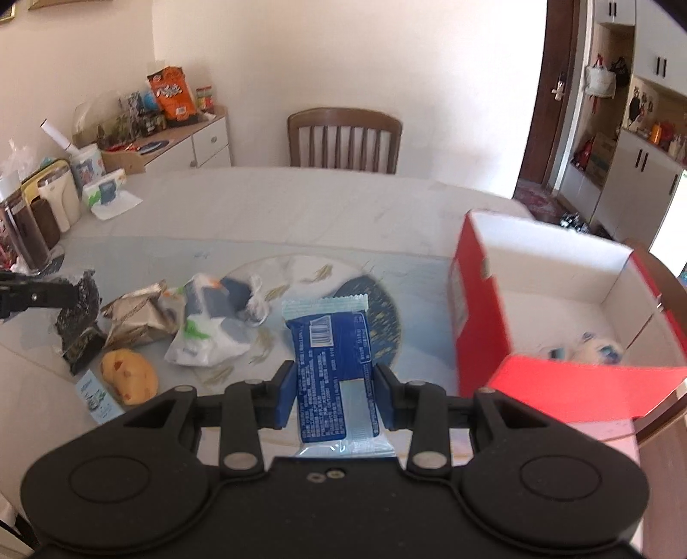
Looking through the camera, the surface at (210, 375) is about 29.3 cm away.
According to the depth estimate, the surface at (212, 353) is 28.6 cm from the camera.
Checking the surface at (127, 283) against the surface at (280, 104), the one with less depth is the surface at (127, 283).
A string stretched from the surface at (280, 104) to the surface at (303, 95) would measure 10.3 cm.
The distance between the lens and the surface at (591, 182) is 197.3 cm.
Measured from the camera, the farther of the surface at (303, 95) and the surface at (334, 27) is the surface at (303, 95).
